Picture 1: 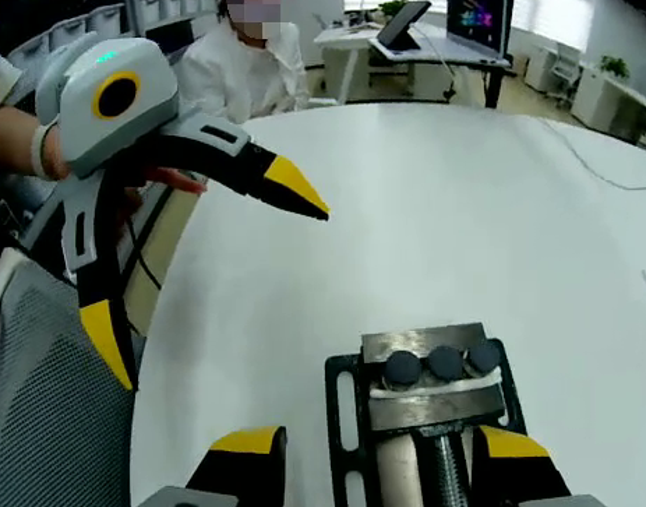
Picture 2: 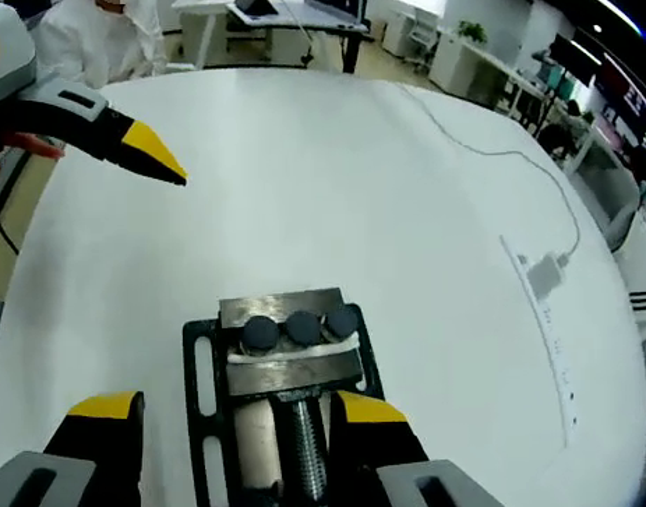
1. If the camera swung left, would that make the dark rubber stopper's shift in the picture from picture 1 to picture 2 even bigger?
No.
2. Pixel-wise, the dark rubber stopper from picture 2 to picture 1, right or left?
Right.
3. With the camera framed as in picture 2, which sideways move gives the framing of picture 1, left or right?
Left.
